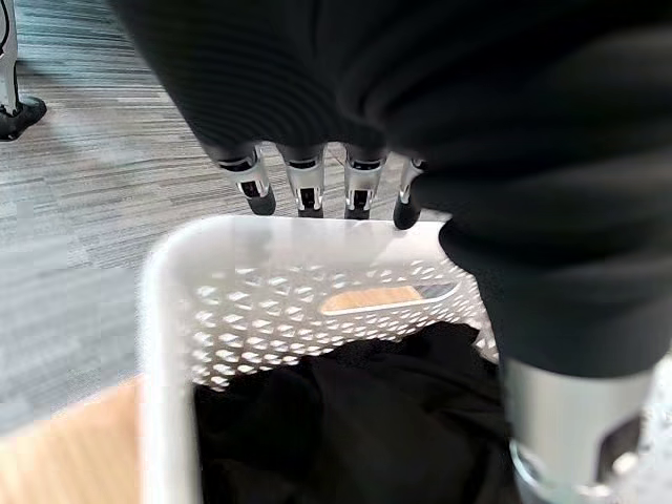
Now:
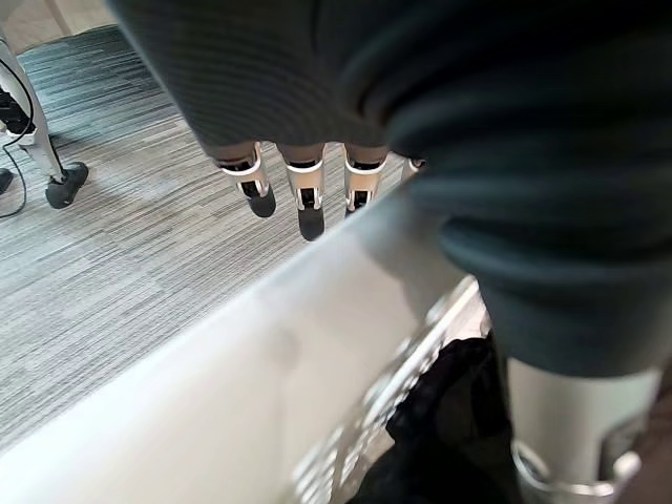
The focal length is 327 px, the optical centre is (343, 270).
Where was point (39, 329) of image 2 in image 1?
out of view
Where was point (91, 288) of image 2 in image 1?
[11, 237]
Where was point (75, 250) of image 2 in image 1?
[5, 191]
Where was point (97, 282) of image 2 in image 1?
[19, 233]
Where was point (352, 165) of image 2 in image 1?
on the gripper
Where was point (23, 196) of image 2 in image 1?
out of view
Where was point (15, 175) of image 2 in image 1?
out of view
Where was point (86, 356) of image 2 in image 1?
out of view
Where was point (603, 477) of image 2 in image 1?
on the gripper
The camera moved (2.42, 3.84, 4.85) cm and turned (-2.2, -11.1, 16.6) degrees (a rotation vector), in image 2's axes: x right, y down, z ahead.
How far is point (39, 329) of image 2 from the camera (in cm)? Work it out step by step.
Match in image 1: out of view, so can't triangulate
Depth by eye ≈ 61.1 cm
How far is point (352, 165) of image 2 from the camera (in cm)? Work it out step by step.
Match in image 1: it moves with the camera, so can't triangulate
Depth by eye ≈ 14.1 cm
